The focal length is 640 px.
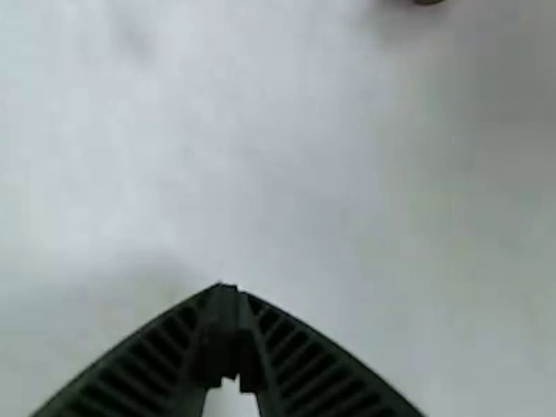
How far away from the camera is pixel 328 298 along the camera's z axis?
14.2cm

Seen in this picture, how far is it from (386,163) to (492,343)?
4.5 centimetres

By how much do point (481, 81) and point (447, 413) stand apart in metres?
0.074

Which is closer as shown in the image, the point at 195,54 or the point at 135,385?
the point at 135,385

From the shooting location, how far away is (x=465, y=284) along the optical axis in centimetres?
14.0

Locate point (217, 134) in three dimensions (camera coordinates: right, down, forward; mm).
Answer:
(-14, -17, 148)

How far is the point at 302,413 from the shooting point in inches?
3.77

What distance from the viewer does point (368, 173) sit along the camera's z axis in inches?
5.71

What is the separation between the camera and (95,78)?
5.97 inches

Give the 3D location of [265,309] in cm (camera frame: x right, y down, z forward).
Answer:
(-0.2, 1.9, 12.2)

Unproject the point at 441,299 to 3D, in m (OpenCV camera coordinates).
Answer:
(0.036, 0.020, 0.140)

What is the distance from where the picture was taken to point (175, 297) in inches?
5.63

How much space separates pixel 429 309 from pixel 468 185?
0.029 metres

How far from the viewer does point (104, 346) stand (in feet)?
0.468

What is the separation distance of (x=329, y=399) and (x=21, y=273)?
0.083m

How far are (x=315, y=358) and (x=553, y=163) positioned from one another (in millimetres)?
74

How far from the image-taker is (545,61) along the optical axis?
0.146m

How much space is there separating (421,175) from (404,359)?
0.041 metres

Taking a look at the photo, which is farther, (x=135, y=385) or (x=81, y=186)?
(x=81, y=186)

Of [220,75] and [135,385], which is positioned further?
[220,75]

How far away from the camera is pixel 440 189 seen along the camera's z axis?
0.144 metres
